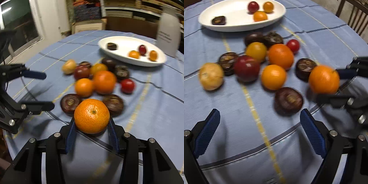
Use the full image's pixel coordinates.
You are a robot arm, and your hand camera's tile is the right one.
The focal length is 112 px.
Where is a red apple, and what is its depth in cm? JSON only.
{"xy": [246, 68], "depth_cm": 15.4}
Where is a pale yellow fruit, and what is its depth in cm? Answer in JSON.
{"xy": [211, 76], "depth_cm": 14.9}
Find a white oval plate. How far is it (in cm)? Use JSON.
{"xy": [232, 22], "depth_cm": 27.4}
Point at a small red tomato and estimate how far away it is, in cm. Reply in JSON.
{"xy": [293, 45], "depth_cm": 19.7}
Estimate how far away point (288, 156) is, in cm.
11.3
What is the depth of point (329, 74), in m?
0.123
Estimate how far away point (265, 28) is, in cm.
26.3
